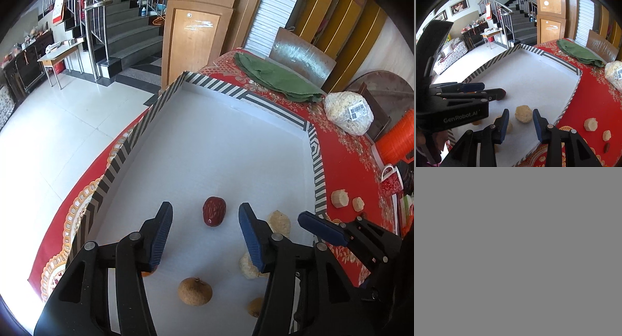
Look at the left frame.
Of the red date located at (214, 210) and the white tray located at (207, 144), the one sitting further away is the white tray.
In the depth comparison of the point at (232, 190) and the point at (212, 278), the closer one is the point at (212, 278).
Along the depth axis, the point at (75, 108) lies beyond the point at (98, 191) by 40.2 inches.
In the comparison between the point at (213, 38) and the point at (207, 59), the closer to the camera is the point at (213, 38).
